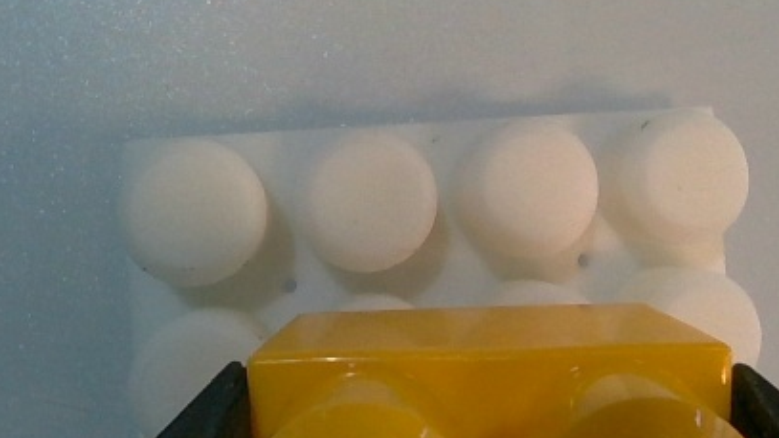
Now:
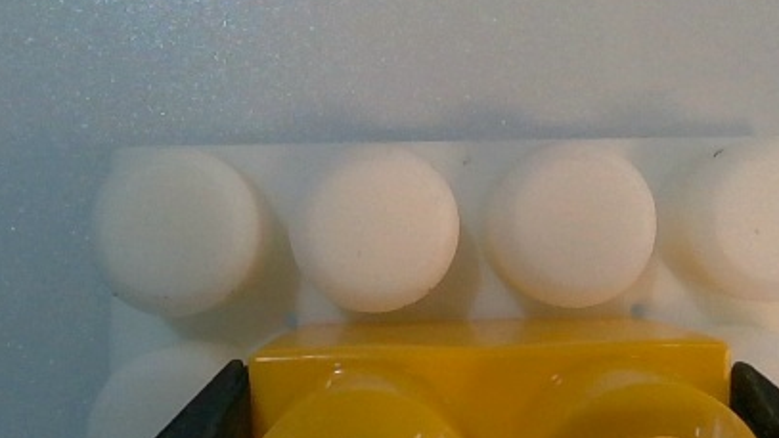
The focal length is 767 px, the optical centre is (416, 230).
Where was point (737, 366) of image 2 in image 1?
on the gripper
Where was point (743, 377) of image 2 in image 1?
on the gripper
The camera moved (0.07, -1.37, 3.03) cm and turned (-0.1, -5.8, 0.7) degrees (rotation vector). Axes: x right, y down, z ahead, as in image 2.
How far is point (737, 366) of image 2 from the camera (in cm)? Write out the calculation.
Match in image 1: it moves with the camera, so can't triangulate
Estimated depth: about 9.9 cm
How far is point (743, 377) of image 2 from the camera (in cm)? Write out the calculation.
Match in image 1: it moves with the camera, so can't triangulate
Estimated depth: about 9.6 cm
